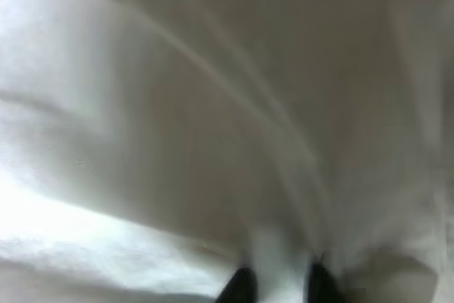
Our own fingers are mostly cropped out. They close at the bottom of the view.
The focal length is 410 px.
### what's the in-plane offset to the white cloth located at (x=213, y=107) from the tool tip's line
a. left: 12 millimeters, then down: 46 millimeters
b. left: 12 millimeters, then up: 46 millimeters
b. left: 12 millimeters, then up: 46 millimeters

